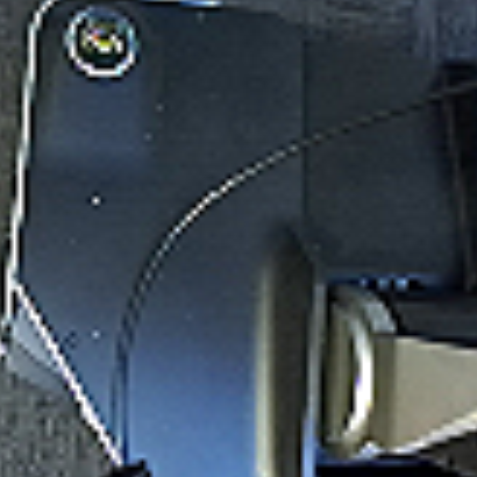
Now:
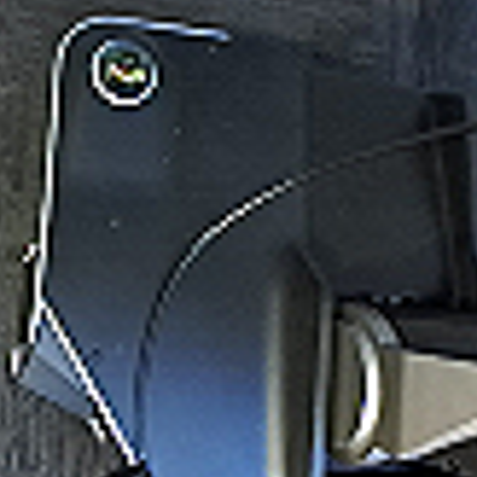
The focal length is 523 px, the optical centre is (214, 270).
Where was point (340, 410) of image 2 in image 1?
[334, 400]
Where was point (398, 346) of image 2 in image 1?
[393, 333]
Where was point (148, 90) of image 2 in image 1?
[128, 60]
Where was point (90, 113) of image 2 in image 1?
[66, 84]
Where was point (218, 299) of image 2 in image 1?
[204, 281]
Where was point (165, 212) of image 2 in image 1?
[147, 189]
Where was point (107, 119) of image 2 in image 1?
[85, 90]
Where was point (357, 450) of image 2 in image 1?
[351, 443]
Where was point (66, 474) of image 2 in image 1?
[68, 462]
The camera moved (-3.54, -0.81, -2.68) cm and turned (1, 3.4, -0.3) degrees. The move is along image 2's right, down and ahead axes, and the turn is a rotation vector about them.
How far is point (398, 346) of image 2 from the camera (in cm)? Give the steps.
Match in image 1: (393, 333)
Lens distortion: small
With the camera's turn undone = (393, 333) rotated by (-1, -3.4, 0.3) degrees = (359, 342)
Shift in x = 359 − 398 = -39 px
Pixels from centre = 359 − 214 = 145 px
Depth = (focal length × move right − pixels from centre × move ahead) / shift = (523 × (-3.54) − 145 × (-2.68)) / (-39) = (-1851.42 − (-388.6)) / (-39) = -1462.82 / (-39) = 37.5 cm
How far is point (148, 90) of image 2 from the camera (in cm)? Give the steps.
Match in image 1: (128, 60)
Lens distortion: small
With the camera's turn undone = (128, 60) rotated by (-1, -3.4, 0.3) degrees = (98, 68)
Shift in x = 98 − 148 = -50 px
Pixels from centre = 98 − 214 = -116 px
Depth = (focal length × move right − pixels from centre × move ahead) / shift = (523 × (-3.54) − (-116) × (-2.68)) / (-50) = (-1851.42 − 310.88) / (-50) = -2162.3 / (-50) = 43.2 cm
